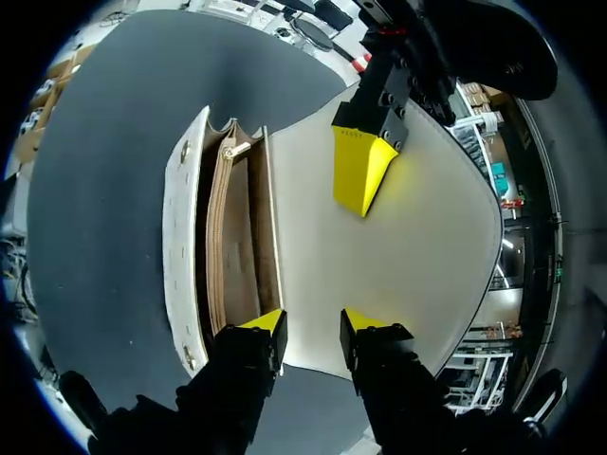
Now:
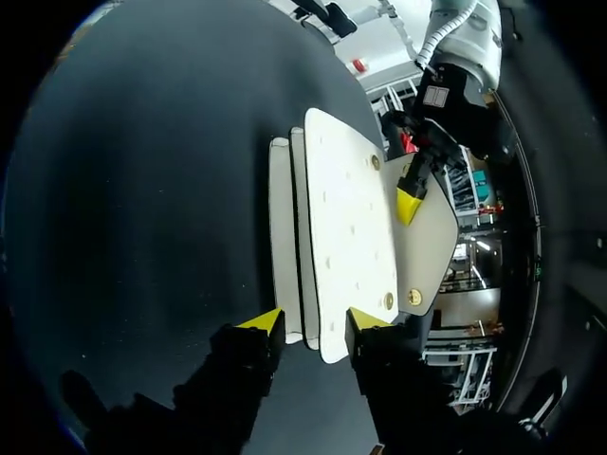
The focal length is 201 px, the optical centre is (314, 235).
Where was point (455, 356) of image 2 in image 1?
[471, 360]
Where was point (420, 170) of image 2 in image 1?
moved
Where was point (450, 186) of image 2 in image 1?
hidden
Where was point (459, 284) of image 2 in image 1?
hidden
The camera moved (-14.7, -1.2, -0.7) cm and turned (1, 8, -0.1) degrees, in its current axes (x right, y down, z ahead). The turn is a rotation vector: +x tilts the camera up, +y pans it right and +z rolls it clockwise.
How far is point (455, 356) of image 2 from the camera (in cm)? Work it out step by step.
Match in image 1: (471, 360)
Lens distortion: too large to triangulate
Depth ≈ 201.5 cm
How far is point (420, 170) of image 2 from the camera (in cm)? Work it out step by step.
Match in image 1: it moved, so can't triangulate
Depth ≈ 17.7 cm
